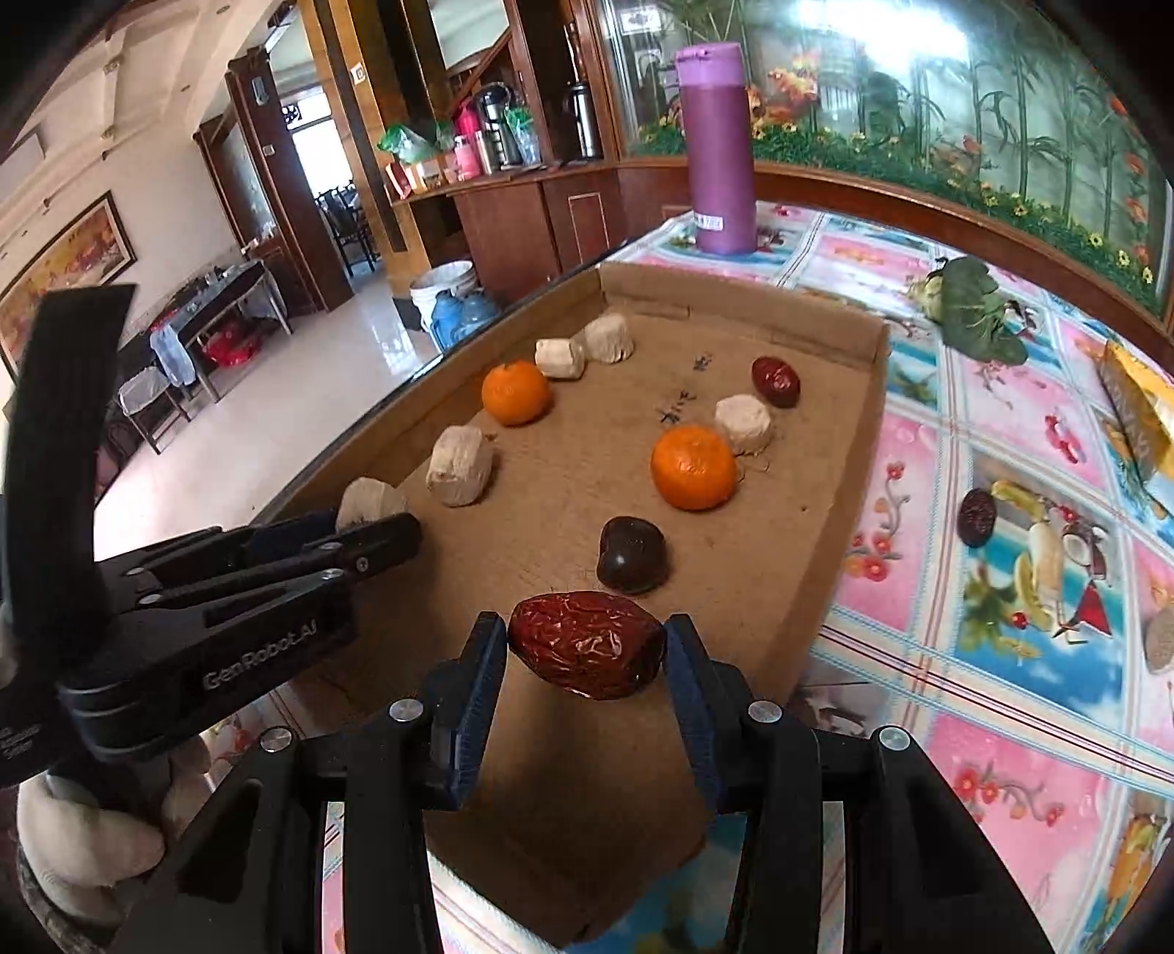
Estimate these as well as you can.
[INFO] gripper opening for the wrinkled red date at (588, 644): 3 cm
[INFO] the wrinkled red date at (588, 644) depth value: 11 cm
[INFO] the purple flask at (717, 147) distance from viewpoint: 29 cm
